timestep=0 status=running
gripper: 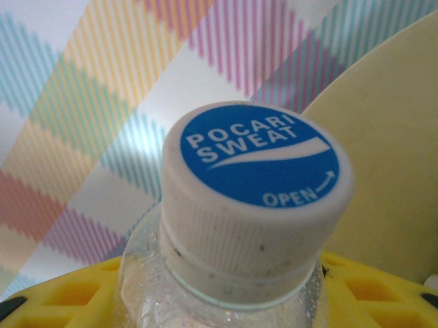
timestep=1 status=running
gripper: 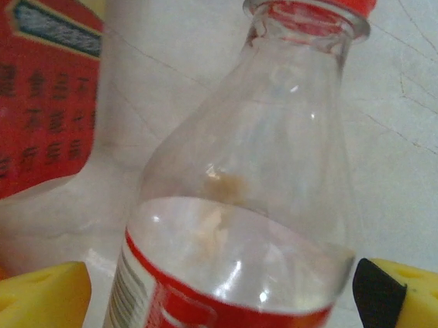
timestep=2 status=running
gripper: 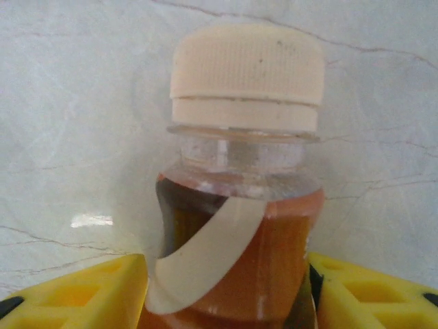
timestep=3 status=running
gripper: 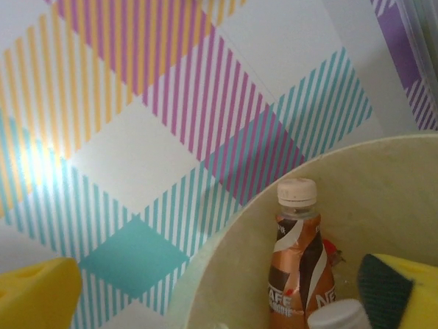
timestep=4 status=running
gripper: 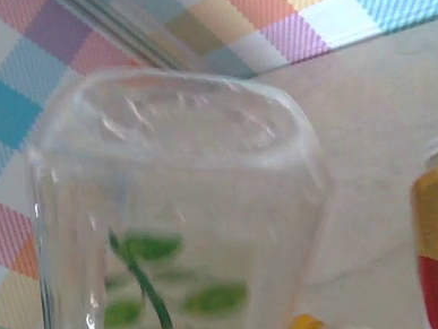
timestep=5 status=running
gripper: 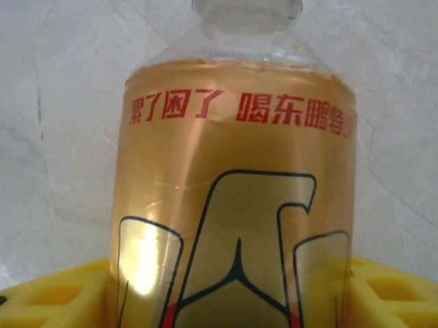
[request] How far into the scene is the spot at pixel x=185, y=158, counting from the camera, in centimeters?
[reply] ~6 cm
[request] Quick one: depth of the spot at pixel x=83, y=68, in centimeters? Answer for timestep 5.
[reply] ~11 cm
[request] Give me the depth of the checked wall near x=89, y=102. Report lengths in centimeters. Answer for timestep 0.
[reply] ~29 cm
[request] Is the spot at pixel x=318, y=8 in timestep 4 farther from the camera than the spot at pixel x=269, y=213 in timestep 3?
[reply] Yes
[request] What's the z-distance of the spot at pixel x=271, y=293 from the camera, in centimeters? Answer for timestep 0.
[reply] ~6 cm
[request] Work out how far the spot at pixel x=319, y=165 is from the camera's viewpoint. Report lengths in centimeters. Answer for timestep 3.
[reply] ~25 cm
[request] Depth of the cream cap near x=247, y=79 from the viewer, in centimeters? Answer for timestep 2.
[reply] ~6 cm
